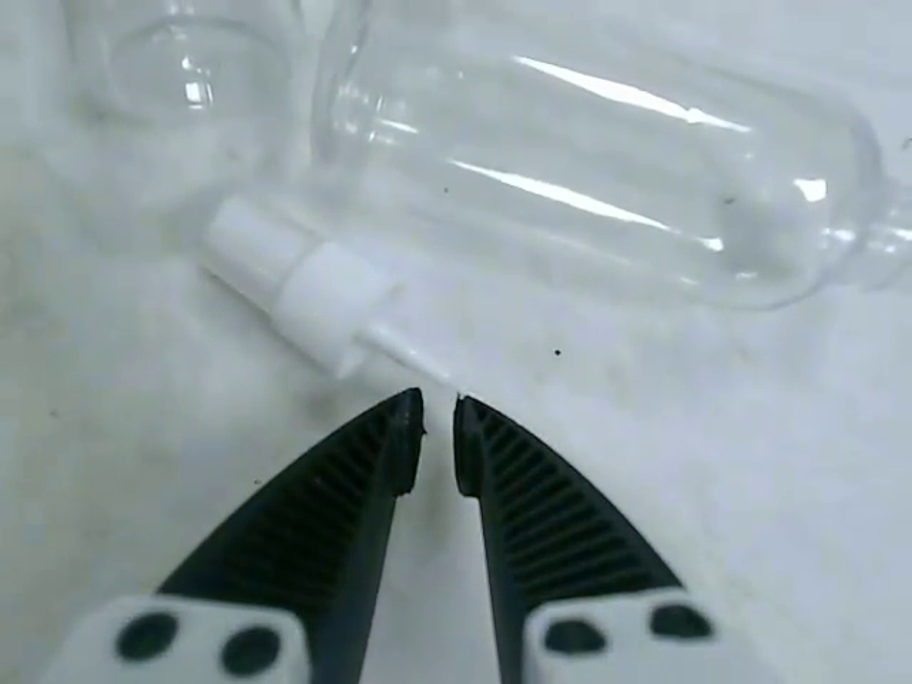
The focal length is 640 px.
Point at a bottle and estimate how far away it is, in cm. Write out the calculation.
Position in the image: (580, 153)
Edges: (581, 284), (643, 35)
Size in the image = √((643 - 581)² + (284 - 35)²) = 257 px
Actual size ≈ 6.5 cm
Depth = focal length · actual size / size in the image = 640 · 6.5 / 257 = 16.2 cm
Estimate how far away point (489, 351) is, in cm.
14.6
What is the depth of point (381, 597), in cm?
13.7
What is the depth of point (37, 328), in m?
0.143
